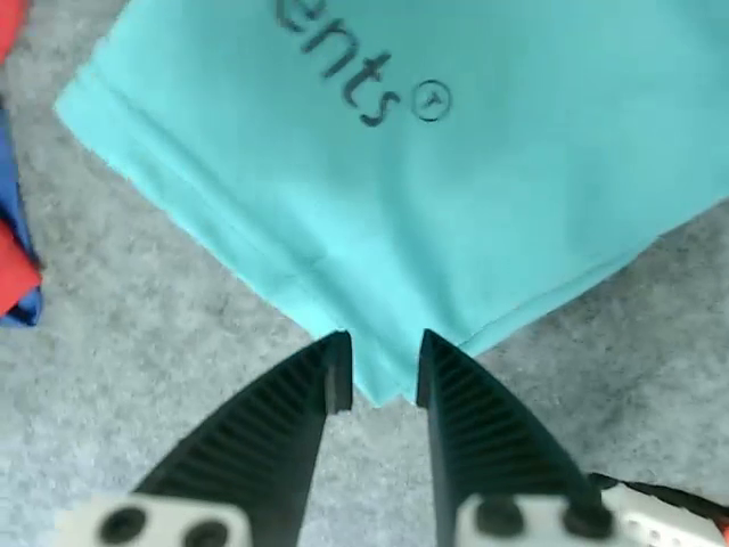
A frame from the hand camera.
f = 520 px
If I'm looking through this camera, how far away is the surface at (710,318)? around 200 mm
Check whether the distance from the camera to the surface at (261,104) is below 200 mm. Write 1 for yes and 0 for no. 1
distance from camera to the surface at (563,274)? around 181 mm
